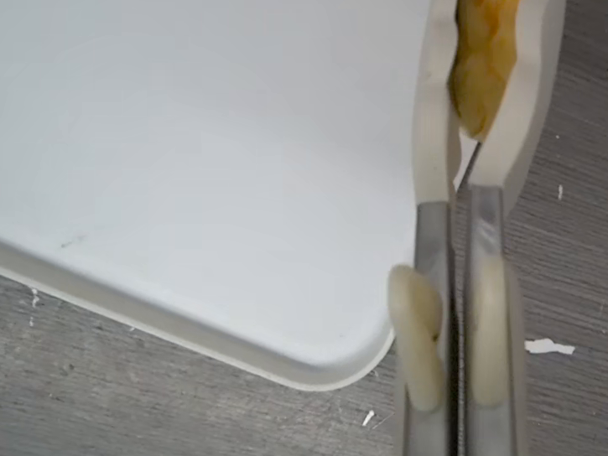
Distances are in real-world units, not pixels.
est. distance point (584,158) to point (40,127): 23.2 centimeters
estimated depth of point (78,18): 26.5 centimeters
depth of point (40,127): 27.0 centimeters
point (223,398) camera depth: 27.4 centimeters
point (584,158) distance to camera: 24.7 centimeters
